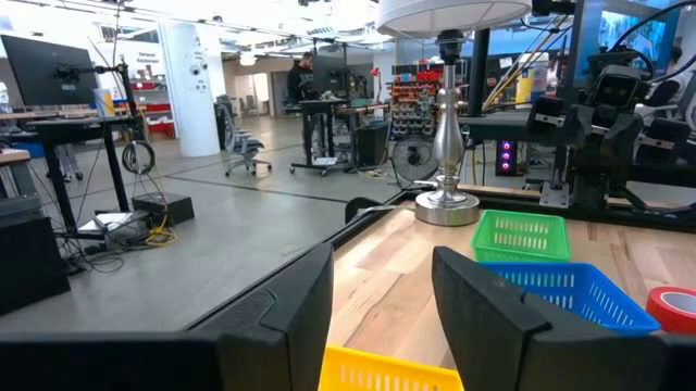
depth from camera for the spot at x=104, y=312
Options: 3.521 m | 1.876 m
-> 1.876 m
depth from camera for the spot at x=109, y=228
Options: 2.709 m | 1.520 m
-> 2.709 m
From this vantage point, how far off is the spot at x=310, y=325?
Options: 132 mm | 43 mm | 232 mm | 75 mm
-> 75 mm
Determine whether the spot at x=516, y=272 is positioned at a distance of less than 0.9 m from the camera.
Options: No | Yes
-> Yes
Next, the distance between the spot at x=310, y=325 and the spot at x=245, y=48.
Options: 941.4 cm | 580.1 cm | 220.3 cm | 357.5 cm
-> 580.1 cm
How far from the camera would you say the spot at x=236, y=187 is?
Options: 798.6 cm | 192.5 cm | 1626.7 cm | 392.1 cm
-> 392.1 cm
